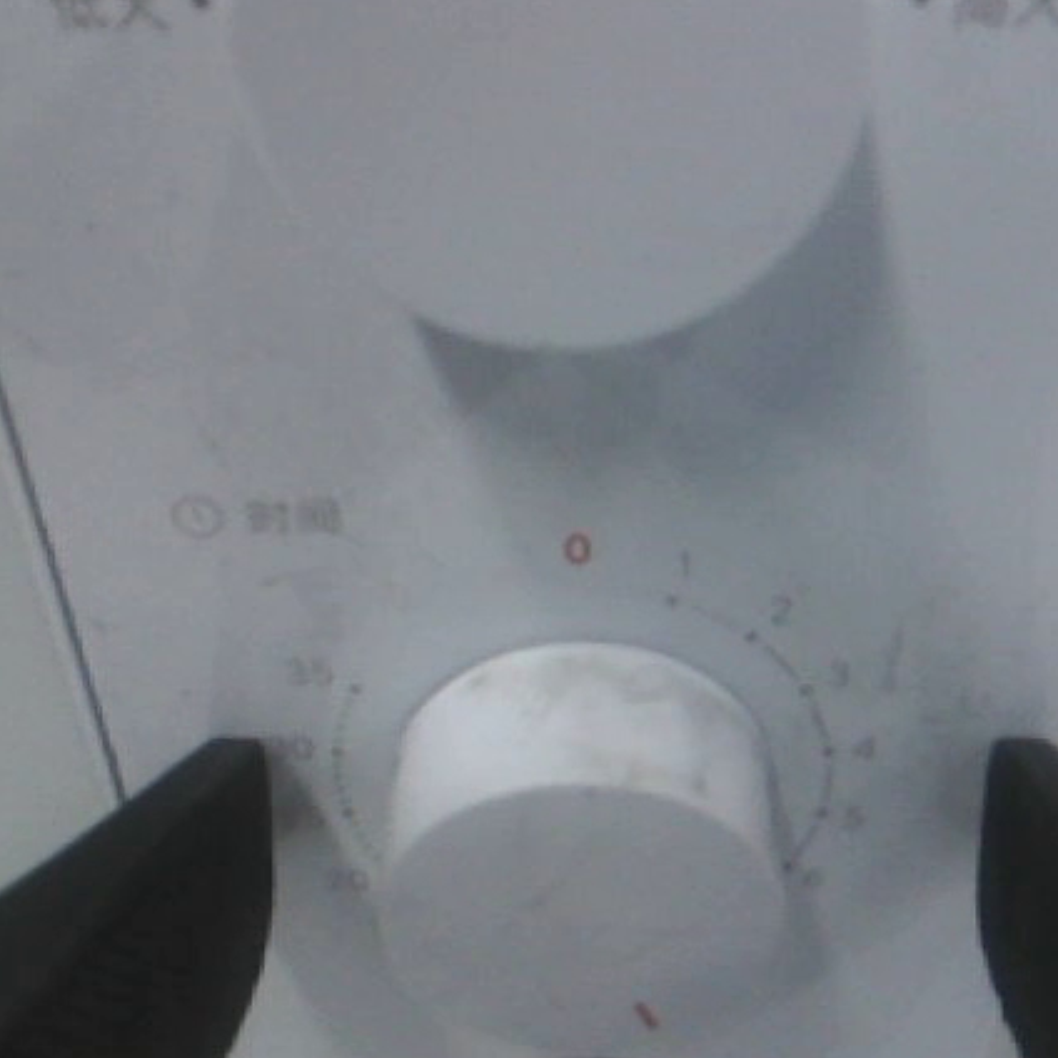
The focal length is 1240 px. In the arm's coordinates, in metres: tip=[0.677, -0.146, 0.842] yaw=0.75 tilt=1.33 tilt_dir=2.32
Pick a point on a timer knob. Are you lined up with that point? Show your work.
Timer knob: pixel (585, 809)
Where the gripper would land if it went straight down: (632, 822)
Offset right in the picture ≈ -0.005 m
Offset up in the picture ≈ -0.011 m
Picture right, in the arm's axes = (cos(yaw), sin(yaw)) = (cos(0.75), sin(0.75)) = (0.732, 0.682)
Picture up, in the arm's axes = (-sin(yaw), cos(yaw)) = (-0.682, 0.732)
Move = offset right × picture right + offset up × picture up = -0.005 × (0.732, 0.682) + (-0.011) × (-0.682, 0.732) = (0.004, -0.011) m
Goal = tip + move = (0.677, -0.146) + (0.004, -0.011) = (0.681, -0.157) m
Distance to move = √(0.004² + (-0.011)²) = 0.012 m
Lined up (within 0.02 m)? 0.012 < 0.02, so yes
